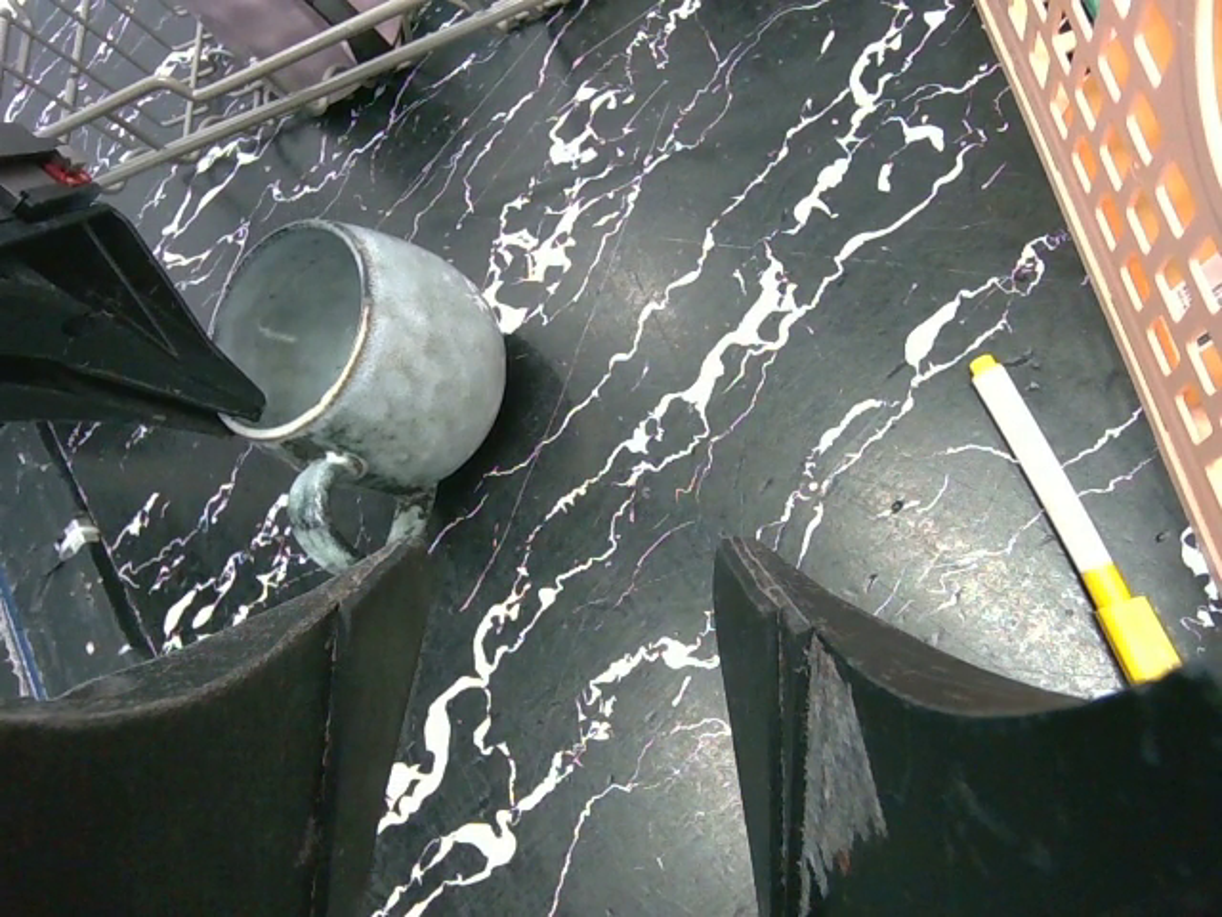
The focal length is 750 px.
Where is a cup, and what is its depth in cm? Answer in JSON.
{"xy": [371, 344], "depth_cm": 23.7}
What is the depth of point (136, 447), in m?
0.414
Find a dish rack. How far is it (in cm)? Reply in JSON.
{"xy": [111, 65], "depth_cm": 52.8}
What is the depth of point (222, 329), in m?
0.271
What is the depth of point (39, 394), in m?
0.208
